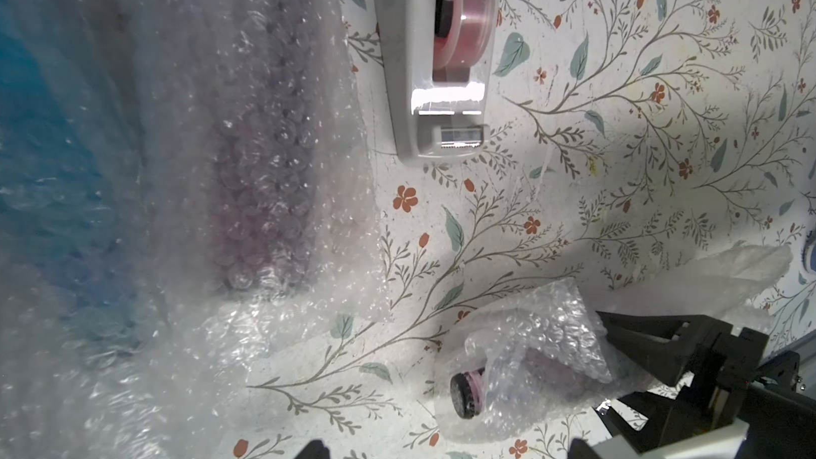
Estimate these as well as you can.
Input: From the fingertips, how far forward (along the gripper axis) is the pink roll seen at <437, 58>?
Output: 0.14 m
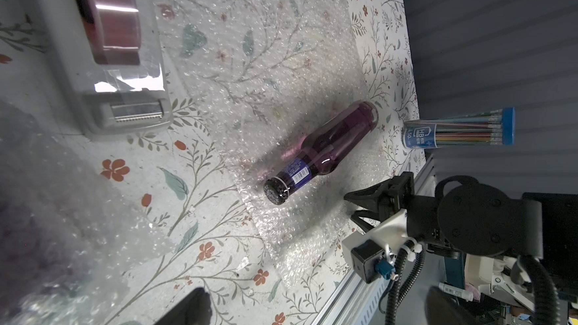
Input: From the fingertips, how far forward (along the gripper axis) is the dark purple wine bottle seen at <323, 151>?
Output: 0.18 m
